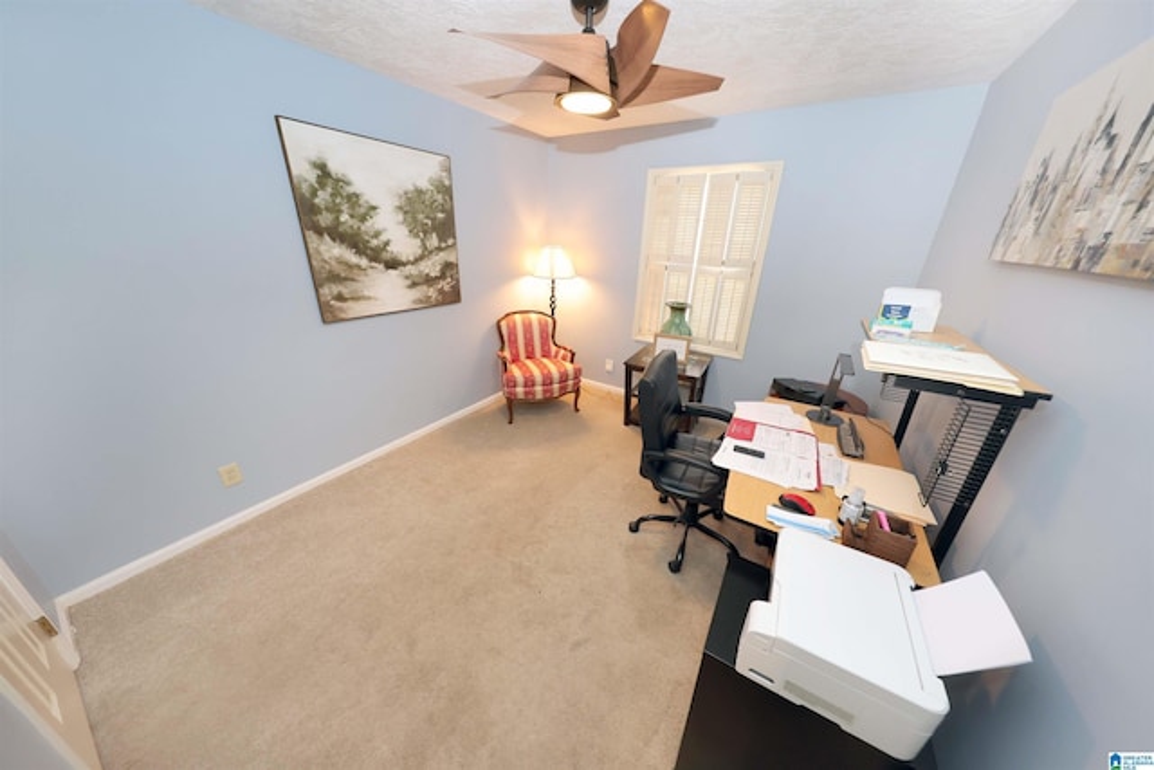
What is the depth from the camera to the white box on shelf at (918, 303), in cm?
127.3
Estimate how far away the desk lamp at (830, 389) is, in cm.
170.8
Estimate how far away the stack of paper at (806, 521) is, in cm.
109.9
